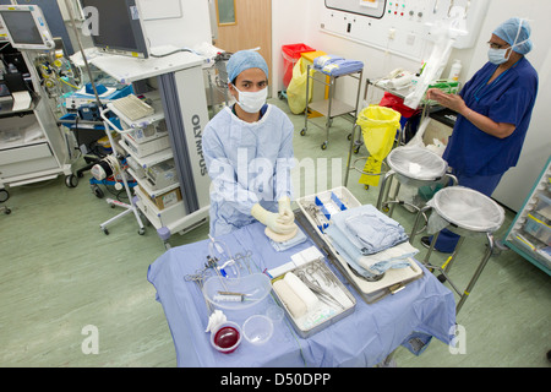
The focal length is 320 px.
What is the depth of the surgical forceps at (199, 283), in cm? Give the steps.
Endpoints: (186, 275), (212, 312)
Real size ≈ 18.9 cm
Apparent size = √((212 − 186)² + (312 − 275)²) = 45 px
Depth = focal length × real size / apparent size = 320 × 18.9 / 45 = 134.4 cm
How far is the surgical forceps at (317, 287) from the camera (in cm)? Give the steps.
Endpoints: (297, 271), (343, 308)
Real size ≈ 23.5 cm
Apparent size = √((343 − 297)² + (308 − 271)²) = 59 px
Depth = focal length × real size / apparent size = 320 × 23.5 / 59 = 127.5 cm
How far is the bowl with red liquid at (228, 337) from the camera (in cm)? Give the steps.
Endpoints: (226, 321), (226, 354)
Real size ≈ 11.3 cm
Apparent size = 354 − 321 = 33 px
Depth = focal length × real size / apparent size = 320 × 11.3 / 33 = 109.6 cm
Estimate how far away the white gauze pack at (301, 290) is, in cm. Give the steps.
Endpoints: (287, 272), (316, 307)
Real size ≈ 17.0 cm
Apparent size = √((316 − 287)² + (307 − 272)²) = 45 px
Depth = focal length × real size / apparent size = 320 × 17.0 / 45 = 120.9 cm
